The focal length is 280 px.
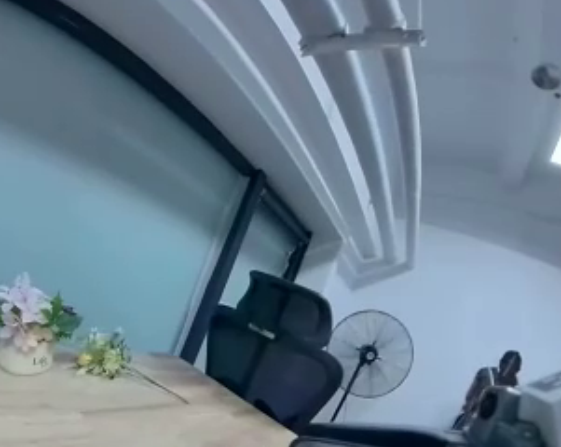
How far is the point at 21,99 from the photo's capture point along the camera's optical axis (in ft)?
2.20

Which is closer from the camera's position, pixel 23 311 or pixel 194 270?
pixel 23 311

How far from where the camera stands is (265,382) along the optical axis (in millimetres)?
806

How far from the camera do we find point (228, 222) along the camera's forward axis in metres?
1.61

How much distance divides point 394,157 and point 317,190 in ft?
1.52

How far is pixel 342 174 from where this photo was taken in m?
1.88

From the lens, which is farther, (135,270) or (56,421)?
(135,270)

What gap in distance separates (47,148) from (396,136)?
1.55 metres

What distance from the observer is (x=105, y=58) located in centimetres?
91.9

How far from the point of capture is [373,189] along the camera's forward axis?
6.195 feet

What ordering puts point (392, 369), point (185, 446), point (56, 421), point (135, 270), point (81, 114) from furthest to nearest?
point (392, 369) > point (135, 270) > point (81, 114) > point (185, 446) > point (56, 421)

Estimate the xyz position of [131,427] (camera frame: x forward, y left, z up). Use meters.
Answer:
(0.362, 0.249, -0.365)

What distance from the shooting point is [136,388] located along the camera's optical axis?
0.52m

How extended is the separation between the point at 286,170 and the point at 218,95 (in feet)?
1.87

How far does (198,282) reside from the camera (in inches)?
57.22

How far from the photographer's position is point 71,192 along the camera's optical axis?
33.24 inches

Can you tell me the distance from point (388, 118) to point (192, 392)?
4.693 feet

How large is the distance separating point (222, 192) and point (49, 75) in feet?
3.26

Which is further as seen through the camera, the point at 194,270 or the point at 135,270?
the point at 194,270

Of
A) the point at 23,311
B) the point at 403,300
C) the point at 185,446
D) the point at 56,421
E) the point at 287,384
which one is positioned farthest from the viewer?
the point at 403,300

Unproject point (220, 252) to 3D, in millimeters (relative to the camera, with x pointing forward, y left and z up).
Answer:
(1532, 318, -151)

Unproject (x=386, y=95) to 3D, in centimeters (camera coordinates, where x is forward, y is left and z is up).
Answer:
(127.6, -46.7, 54.8)

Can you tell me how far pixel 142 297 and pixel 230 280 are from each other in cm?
62.9
